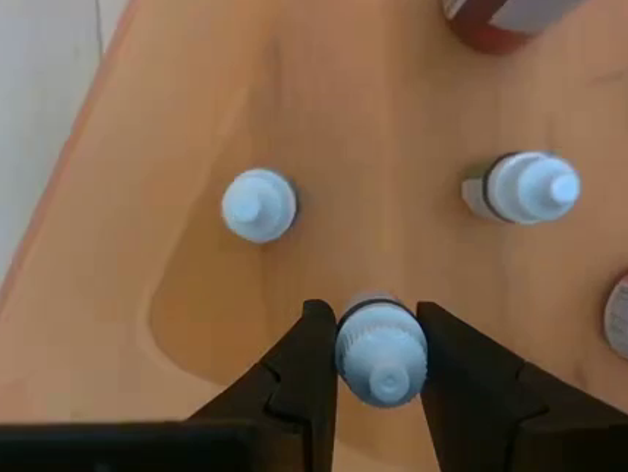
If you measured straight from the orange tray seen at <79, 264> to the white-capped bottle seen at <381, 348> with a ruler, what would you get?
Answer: Straight line: 11.4 centimetres.
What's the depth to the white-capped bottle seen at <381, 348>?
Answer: Approximately 8.4 centimetres.
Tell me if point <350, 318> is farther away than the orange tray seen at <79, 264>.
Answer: Nope
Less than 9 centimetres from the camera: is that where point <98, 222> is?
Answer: Nope
